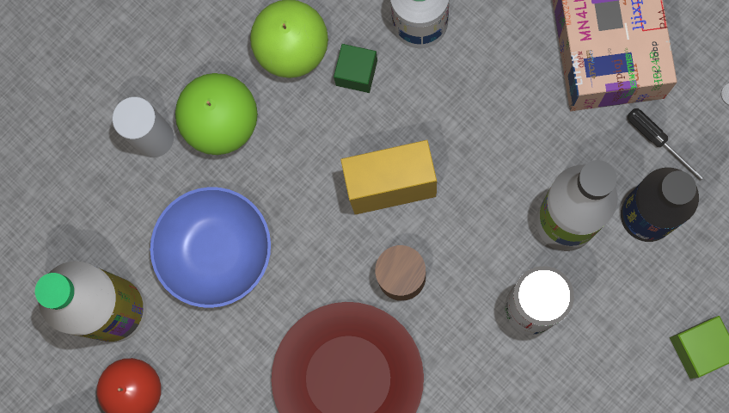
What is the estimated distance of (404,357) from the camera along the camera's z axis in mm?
1186

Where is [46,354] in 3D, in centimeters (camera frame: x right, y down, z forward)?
(-31.9, 14.8, 121.7)

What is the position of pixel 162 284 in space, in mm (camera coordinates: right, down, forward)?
(-198, 76, 1190)

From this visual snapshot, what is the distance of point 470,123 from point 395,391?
28.1 centimetres

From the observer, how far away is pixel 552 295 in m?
1.068

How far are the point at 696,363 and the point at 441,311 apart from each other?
249mm

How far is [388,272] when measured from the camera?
1.155 metres

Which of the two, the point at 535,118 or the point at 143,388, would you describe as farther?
the point at 535,118

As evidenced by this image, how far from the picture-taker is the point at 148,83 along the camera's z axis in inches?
49.54

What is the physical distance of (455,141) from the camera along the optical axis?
123.2 centimetres

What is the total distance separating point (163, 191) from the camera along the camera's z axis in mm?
1239

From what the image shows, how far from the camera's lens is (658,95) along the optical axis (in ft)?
3.974

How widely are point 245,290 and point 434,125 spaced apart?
0.255 metres

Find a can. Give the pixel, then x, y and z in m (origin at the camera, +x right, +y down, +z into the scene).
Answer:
(539, 300), at (0.154, 0.083, 1.067)

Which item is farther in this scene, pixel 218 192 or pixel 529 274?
pixel 218 192

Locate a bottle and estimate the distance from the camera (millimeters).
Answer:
(90,302), 1056 millimeters

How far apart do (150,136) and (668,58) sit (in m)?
0.506

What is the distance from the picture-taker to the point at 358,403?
118.9 centimetres
